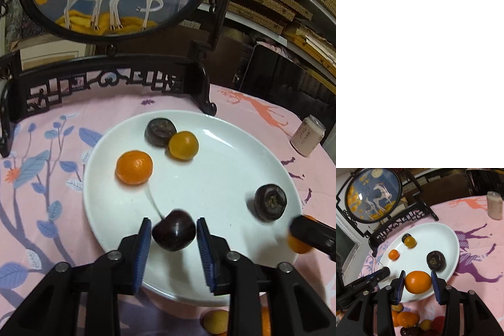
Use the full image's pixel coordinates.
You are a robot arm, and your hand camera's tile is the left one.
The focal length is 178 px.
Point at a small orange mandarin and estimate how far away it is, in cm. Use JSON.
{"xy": [134, 168], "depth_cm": 16.6}
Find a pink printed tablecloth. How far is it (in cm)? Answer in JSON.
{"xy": [28, 196], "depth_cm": 15.1}
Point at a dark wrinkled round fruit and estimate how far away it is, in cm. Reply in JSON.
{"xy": [160, 131], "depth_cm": 22.1}
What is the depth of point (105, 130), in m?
0.24
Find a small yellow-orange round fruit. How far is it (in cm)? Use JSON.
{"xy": [184, 145], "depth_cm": 20.8}
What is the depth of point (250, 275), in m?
0.06
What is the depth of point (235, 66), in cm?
85.9
